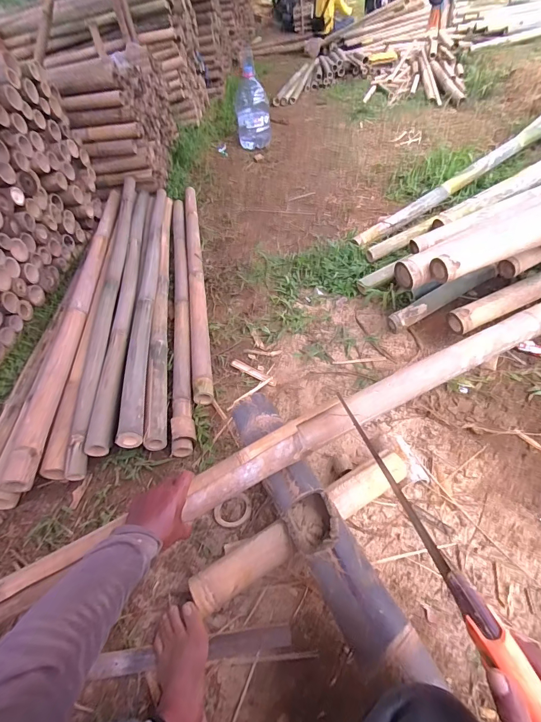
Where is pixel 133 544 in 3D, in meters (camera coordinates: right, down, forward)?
(-0.178, 0.240, 0.460)

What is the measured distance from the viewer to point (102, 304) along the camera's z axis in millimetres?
1258

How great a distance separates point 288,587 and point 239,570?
11.3 centimetres

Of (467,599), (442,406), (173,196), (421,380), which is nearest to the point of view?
(467,599)

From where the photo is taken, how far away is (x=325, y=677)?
0.60m

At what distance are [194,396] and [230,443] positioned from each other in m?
0.17

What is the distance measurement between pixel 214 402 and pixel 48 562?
1.743 feet

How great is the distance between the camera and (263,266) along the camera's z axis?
149.4 cm

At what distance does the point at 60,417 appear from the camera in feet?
3.11

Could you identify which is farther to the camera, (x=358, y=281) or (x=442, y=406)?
(x=358, y=281)

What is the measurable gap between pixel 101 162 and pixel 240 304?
1.43 meters

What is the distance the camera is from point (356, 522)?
76.9 centimetres

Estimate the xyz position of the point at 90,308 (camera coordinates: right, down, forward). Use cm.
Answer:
(-63.5, -18.5, 124.0)

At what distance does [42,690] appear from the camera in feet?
0.90

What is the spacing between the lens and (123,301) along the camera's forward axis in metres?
1.29

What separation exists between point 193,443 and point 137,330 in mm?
433

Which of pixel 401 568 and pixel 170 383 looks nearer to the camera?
pixel 401 568

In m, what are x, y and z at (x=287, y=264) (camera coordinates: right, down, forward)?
(0.072, -0.413, 1.504)

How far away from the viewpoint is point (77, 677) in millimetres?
315

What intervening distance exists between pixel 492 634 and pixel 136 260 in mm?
1567

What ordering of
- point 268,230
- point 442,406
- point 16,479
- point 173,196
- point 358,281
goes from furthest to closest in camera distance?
point 173,196 > point 268,230 > point 358,281 > point 442,406 > point 16,479

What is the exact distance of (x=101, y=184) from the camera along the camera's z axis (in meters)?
2.05

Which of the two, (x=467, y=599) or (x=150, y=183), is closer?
(x=467, y=599)
